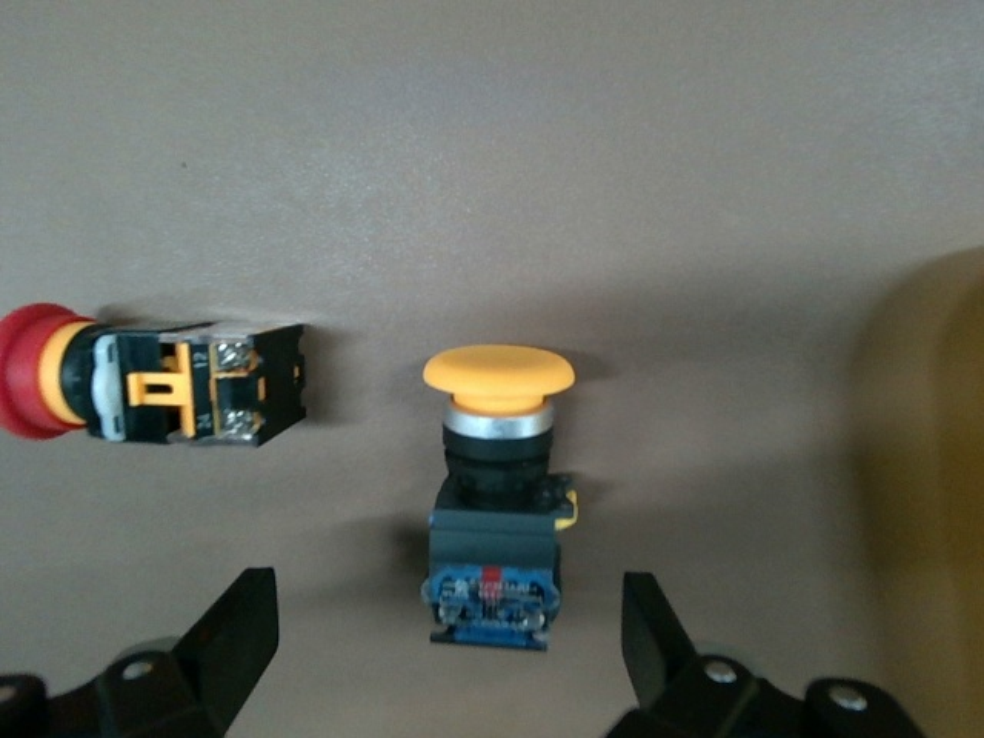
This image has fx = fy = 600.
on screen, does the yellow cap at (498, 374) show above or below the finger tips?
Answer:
Above.
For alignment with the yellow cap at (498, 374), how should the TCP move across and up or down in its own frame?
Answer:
1.1 centimetres right and 6.0 centimetres up.
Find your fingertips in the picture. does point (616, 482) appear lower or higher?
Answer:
Higher.
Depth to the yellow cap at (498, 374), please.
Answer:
14.9 centimetres.
